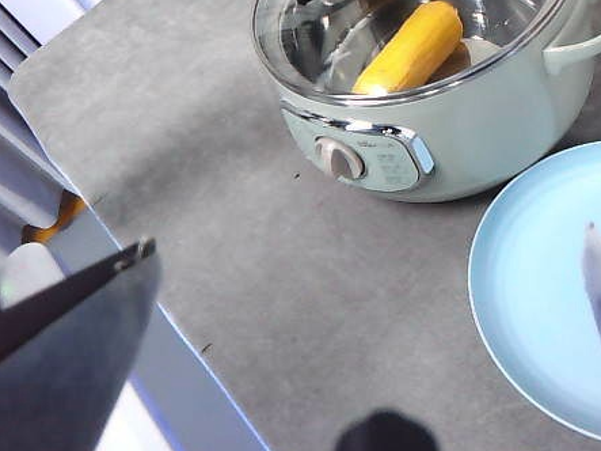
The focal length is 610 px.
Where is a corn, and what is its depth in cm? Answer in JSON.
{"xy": [428, 37], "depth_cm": 46.5}
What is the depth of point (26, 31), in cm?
146.9
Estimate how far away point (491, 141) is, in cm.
40.2
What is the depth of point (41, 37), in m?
1.48
